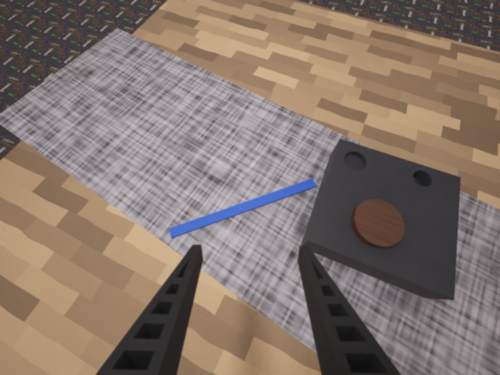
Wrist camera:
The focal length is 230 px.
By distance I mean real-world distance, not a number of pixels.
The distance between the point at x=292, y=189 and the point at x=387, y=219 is 101 mm.
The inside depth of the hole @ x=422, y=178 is 15 mm.
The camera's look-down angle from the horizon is 66 degrees.
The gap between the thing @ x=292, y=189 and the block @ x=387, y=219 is 4 mm.
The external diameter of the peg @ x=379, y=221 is 45 mm.
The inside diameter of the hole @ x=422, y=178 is 19 mm.
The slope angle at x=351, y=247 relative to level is 0 degrees.
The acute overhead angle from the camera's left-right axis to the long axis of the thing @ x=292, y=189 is 20 degrees.
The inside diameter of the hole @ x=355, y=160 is 24 mm.
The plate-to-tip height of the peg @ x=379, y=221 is 9 mm.
